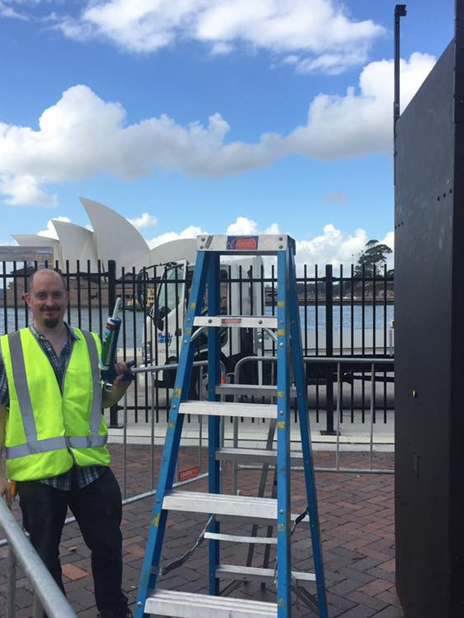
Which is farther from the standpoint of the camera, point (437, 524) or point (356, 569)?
point (356, 569)

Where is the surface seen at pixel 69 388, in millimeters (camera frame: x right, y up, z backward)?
(-824, -404, -3370)

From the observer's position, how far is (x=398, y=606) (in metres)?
4.01

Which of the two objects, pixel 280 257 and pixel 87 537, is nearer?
pixel 280 257

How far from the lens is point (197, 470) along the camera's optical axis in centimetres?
653

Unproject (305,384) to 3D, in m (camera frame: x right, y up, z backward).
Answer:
(0.37, -0.38, -3.36)

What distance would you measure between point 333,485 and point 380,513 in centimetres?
86

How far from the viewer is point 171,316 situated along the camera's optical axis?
38.8ft

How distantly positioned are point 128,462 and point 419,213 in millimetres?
5206

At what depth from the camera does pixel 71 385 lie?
3380 millimetres

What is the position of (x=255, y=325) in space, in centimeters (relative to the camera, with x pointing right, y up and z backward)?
(11, -8, -302)

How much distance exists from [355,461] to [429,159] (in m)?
5.15

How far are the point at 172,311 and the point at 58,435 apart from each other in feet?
28.2

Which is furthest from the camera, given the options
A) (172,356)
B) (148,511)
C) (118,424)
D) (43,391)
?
(172,356)

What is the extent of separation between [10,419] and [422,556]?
83.6 inches

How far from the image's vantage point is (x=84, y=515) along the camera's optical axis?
346cm

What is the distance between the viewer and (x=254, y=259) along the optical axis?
1377 cm

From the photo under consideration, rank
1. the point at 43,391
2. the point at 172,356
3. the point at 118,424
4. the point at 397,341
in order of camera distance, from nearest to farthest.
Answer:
the point at 43,391 → the point at 397,341 → the point at 118,424 → the point at 172,356

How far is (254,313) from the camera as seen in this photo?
1169cm

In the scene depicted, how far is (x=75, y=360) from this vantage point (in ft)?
11.3

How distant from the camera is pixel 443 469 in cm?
273

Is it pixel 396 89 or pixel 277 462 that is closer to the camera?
pixel 277 462

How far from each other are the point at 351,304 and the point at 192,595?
8.14m
